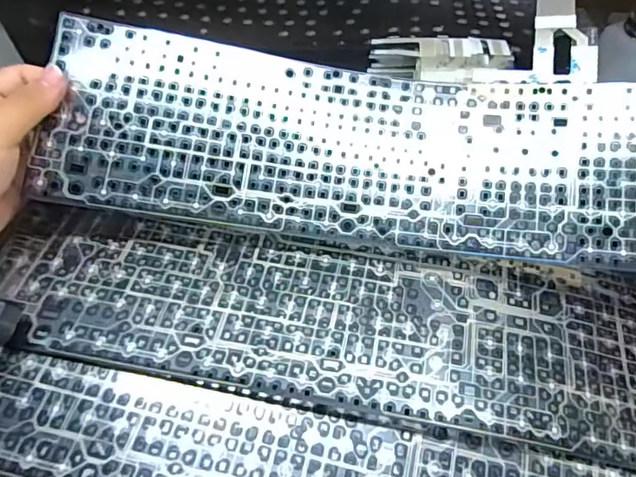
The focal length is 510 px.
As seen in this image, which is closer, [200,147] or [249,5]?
[200,147]

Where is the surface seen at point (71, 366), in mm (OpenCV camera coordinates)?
(-142, 73, 329)

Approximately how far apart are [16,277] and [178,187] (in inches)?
4.65

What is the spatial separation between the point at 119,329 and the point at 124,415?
1.99 inches

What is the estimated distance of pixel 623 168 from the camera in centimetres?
30.2

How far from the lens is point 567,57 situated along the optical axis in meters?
0.322

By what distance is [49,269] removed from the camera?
360 millimetres

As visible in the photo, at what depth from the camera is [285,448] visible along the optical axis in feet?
0.992

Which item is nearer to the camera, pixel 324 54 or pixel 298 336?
pixel 298 336

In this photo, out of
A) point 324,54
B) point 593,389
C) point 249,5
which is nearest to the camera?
point 593,389

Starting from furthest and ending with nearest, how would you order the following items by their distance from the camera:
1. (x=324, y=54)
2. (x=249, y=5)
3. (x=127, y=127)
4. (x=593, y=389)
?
(x=249, y=5) → (x=324, y=54) → (x=127, y=127) → (x=593, y=389)

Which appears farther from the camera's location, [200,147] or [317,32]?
[317,32]

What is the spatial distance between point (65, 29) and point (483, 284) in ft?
1.063

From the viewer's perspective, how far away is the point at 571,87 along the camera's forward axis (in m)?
0.319

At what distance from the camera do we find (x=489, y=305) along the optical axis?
1.084 ft

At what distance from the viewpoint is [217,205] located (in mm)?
346

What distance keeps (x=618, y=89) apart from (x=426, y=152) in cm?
13.2

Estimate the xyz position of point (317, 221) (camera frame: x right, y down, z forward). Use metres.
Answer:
(0.001, -0.012, 0.344)

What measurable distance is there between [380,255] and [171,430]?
16.2 centimetres

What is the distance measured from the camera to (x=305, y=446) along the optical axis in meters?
0.302

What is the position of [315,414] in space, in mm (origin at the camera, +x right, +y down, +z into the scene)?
(0, 100, 310)

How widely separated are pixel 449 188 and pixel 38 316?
27.1 centimetres

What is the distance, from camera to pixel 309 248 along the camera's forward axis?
36.1cm
